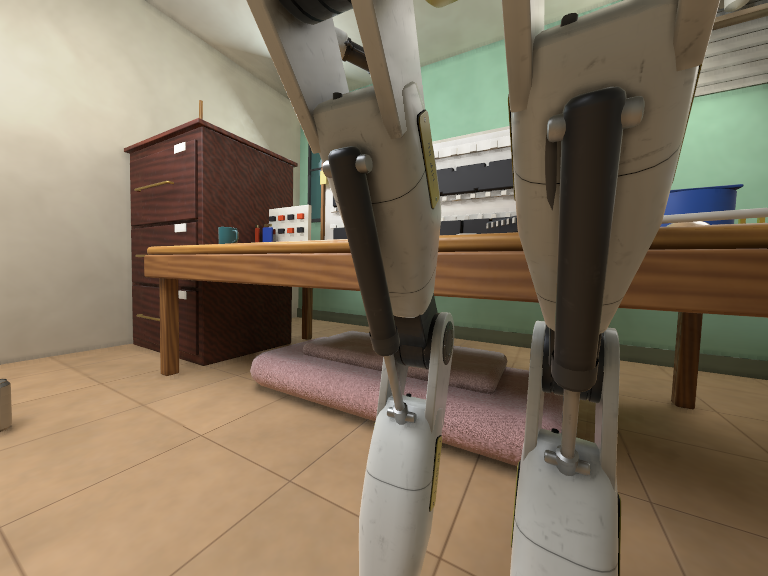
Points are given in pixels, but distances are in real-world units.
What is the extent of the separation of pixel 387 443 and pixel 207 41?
369.5cm

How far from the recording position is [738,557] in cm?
65.0

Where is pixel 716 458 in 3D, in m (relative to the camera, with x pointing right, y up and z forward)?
(1.151, -0.590, 1.012)

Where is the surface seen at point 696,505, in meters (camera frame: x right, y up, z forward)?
(0.852, -0.593, 0.797)

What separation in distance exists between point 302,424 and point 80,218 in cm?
220.7

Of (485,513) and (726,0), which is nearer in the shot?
(485,513)

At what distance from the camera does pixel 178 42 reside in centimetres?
247.5

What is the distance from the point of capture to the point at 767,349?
72.99 inches

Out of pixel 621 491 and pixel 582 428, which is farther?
pixel 582 428

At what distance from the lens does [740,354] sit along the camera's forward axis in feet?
6.272

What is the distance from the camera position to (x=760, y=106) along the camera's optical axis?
183.6cm

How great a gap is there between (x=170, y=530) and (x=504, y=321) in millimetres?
2499

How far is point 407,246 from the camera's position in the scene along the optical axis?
311 millimetres

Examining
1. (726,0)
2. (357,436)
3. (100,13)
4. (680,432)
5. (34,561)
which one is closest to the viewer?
(34,561)

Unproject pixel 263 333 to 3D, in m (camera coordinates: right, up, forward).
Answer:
(-0.899, -0.339, 2.181)

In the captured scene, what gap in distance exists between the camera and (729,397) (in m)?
1.551

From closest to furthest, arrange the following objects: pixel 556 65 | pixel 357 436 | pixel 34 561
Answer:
pixel 556 65
pixel 34 561
pixel 357 436

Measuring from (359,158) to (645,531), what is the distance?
1.066 meters

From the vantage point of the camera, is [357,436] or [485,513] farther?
[357,436]

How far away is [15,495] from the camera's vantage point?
0.767 meters

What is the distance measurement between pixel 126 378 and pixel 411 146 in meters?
2.035

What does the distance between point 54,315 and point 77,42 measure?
182.8 centimetres

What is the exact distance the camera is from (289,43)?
0.232 meters
